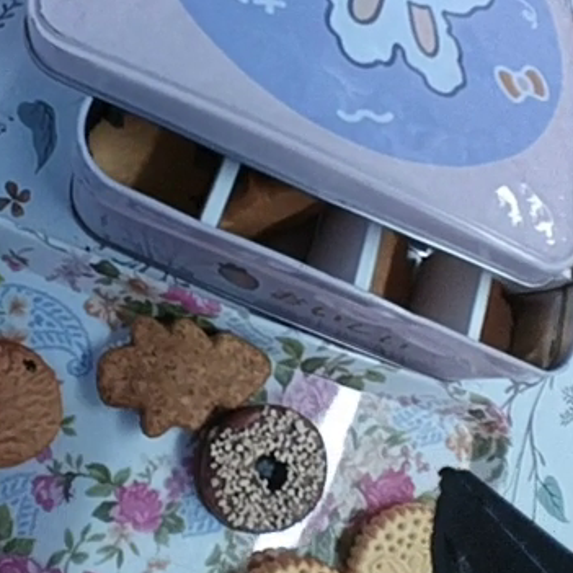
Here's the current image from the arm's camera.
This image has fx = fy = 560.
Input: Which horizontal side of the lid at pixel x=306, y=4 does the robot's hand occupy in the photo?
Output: left
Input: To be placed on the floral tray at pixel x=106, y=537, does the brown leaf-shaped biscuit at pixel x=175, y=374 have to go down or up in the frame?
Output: down
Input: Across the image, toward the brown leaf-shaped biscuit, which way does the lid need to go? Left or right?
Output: left
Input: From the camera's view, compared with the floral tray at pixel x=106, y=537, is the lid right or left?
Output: right
